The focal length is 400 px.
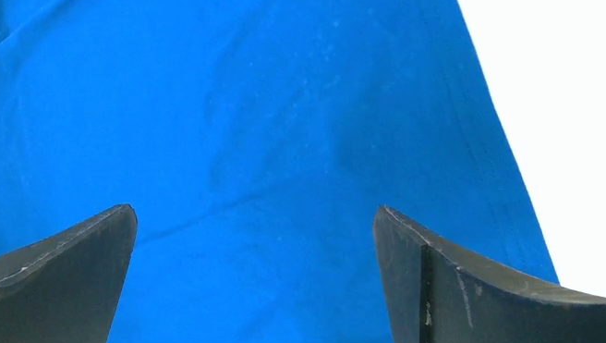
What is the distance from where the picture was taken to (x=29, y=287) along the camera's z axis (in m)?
0.080

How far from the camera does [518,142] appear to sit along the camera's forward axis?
21.2 centimetres

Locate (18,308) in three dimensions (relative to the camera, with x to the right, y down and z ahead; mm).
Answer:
(-59, 28, 76)

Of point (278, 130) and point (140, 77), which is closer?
point (278, 130)

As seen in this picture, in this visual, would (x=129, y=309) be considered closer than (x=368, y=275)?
No

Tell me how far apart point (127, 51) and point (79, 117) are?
3.18 inches

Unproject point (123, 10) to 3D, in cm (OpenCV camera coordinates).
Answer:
(-15.4, -13.8, 32.4)

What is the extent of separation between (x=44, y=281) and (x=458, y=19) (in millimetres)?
226

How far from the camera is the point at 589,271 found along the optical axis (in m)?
0.201

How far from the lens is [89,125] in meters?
0.341

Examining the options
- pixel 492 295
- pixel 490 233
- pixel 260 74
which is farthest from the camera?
pixel 260 74

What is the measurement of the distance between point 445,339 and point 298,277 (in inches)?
6.95

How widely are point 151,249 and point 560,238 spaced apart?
0.886 ft

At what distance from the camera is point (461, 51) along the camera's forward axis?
222 mm

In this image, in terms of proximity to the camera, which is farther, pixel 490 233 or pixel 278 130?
pixel 278 130

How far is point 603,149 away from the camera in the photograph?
0.653ft

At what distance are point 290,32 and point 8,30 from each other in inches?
13.34

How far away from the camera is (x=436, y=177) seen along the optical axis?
0.227 meters

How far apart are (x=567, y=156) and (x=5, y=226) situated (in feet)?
1.601

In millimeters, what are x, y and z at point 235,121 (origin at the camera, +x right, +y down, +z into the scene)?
(-49, -36, 279)

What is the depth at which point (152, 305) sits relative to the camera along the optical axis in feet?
1.012

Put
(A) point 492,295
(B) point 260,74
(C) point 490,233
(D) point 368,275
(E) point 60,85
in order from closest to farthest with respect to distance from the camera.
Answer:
(A) point 492,295 → (C) point 490,233 → (D) point 368,275 → (B) point 260,74 → (E) point 60,85

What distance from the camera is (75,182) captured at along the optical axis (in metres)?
0.347
